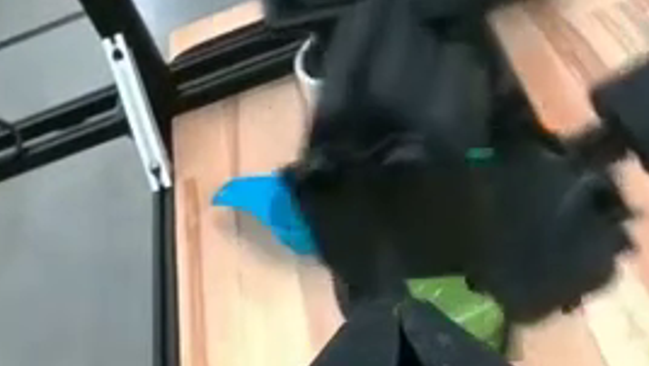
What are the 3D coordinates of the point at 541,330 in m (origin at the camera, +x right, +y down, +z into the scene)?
(0.139, 0.095, 0.504)

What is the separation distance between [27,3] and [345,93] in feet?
11.809

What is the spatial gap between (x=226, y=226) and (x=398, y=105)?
474mm

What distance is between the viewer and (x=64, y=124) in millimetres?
850

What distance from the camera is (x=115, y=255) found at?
2.080m

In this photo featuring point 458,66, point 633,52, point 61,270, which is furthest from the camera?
point 61,270

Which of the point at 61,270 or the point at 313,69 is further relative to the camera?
the point at 61,270

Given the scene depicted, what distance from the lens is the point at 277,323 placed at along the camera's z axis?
0.583 m

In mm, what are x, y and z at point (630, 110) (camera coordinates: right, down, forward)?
(133, -31, 341)

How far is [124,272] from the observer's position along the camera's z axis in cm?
201.6

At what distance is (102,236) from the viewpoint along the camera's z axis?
2156mm

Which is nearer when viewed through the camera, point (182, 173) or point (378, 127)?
point (378, 127)

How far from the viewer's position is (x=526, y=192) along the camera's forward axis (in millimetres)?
298

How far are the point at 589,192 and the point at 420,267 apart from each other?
0.272 feet

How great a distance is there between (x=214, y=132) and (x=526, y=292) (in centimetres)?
54.1

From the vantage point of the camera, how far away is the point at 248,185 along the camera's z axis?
66.9 centimetres

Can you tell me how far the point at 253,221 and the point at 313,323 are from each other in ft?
0.437

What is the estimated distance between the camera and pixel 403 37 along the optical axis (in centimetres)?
23.9

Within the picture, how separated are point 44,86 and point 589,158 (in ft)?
9.184

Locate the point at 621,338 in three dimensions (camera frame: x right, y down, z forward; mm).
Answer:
(182, 96, 482)

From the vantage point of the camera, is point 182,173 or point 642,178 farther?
point 182,173

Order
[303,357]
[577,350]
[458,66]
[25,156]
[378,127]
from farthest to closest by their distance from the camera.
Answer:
1. [25,156]
2. [303,357]
3. [577,350]
4. [458,66]
5. [378,127]

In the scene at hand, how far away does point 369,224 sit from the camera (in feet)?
0.791
